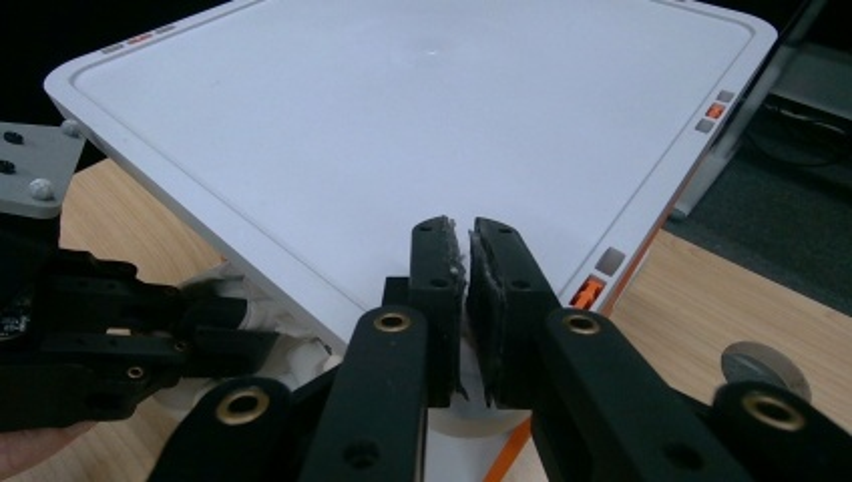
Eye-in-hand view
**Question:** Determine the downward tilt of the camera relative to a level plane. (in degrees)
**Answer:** 49°

